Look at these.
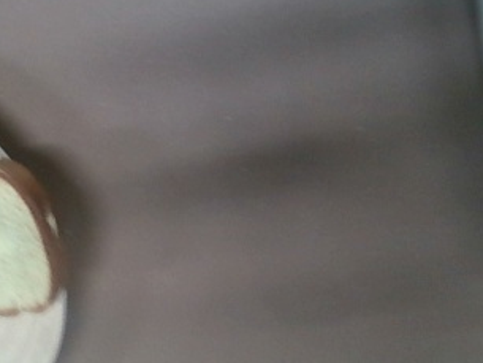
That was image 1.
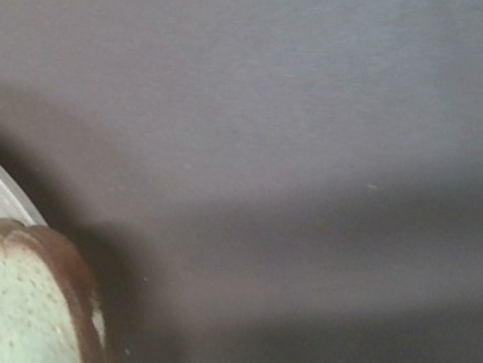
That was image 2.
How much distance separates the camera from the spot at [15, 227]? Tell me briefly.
Its depth is about 0.249 m.
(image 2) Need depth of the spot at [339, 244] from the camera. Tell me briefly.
Roughly 0.268 m.
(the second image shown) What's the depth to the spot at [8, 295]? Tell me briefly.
Roughly 0.249 m.
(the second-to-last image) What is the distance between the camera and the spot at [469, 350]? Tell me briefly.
Its depth is about 0.425 m.
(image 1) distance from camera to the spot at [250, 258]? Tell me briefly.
Close to 0.416 m.
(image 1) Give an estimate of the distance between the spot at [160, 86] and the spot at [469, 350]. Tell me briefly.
Roughly 0.267 m in a straight line.
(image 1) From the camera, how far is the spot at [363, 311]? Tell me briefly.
Depth: 0.422 m.
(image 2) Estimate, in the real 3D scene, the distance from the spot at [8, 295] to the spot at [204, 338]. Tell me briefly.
0.092 m or so.
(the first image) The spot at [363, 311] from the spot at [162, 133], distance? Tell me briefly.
It's about 0.179 m.
